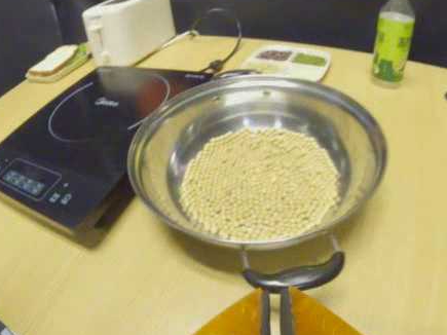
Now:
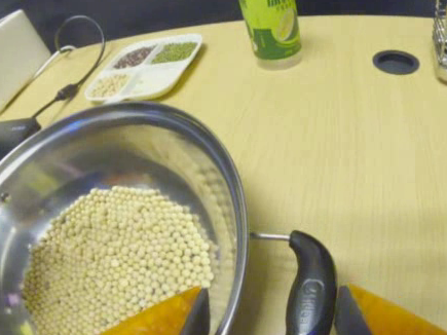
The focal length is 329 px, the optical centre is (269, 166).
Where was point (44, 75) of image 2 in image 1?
[172, 48]
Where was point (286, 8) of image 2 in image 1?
[404, 51]
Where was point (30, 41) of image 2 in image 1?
[167, 16]
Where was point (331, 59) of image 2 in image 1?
[418, 90]
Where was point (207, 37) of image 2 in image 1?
[330, 56]
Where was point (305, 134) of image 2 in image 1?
[410, 126]
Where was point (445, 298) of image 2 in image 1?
out of view
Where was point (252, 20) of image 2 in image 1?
[382, 52]
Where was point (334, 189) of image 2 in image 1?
[430, 155]
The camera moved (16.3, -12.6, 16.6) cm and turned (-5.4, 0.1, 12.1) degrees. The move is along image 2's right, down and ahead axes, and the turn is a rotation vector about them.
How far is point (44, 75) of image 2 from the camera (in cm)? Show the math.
Match in image 1: (172, 48)
Lens distortion: too large to triangulate
Estimated depth ~ 56.0 cm
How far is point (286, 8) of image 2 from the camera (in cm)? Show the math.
Match in image 1: (404, 51)
Lens distortion: too large to triangulate
Estimated depth ~ 32.7 cm
